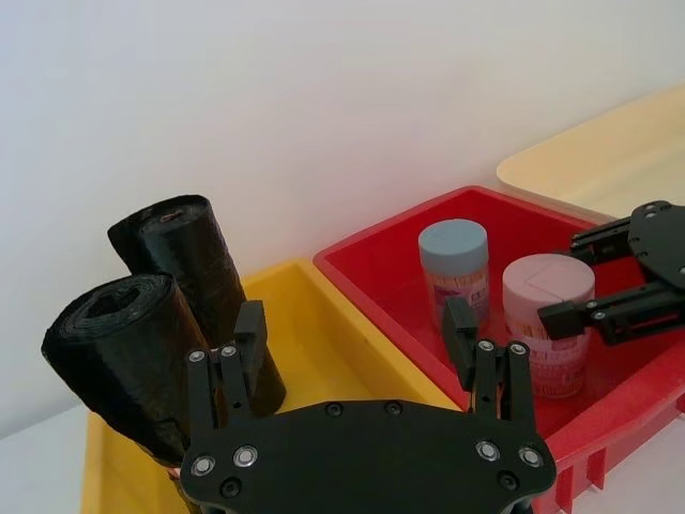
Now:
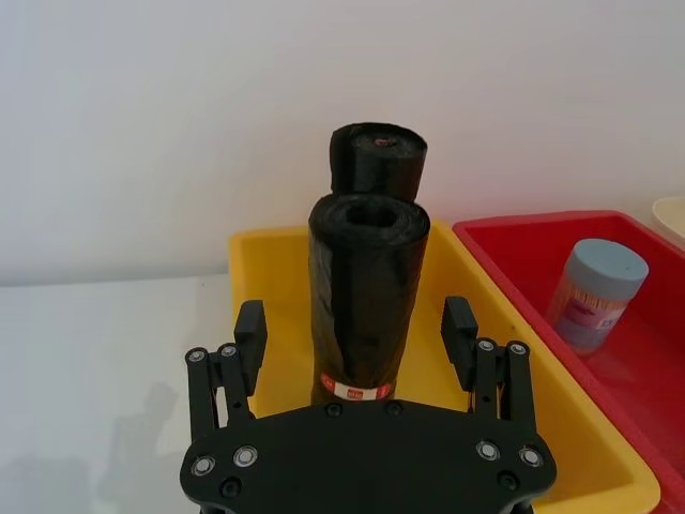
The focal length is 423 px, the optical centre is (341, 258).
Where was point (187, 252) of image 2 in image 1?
hidden
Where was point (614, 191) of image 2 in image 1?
[462, 169]
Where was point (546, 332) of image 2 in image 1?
[398, 332]
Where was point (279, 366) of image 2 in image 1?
hidden
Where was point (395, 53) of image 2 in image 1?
[188, 126]
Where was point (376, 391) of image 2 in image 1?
hidden
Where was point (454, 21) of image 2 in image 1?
[229, 81]
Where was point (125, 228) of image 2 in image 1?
out of view
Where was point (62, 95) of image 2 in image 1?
out of view
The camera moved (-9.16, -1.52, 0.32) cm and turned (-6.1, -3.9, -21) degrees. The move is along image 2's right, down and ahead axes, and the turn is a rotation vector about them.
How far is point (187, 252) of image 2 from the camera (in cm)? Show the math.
Same point in image 1: hidden, so can't triangulate
Depth by eye ≈ 42.3 cm
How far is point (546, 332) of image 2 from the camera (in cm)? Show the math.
Same point in image 1: (398, 332)
Lens distortion: small
Without the rotation = (398, 332) rotated by (6.1, 3.9, 21) degrees = (404, 308)
Disparity in x = 404 - 546 = -142 px
Pixels from centre = 404 - 341 = 63 px
Depth = (focal length · move right - pixels from centre · move ahead) / disparity = (423 · (-9.16) - 63 · 0.32) / (-142) = (-3874.68 - 20.16) / (-142) = -3894.84 / (-142) = 27.4 cm
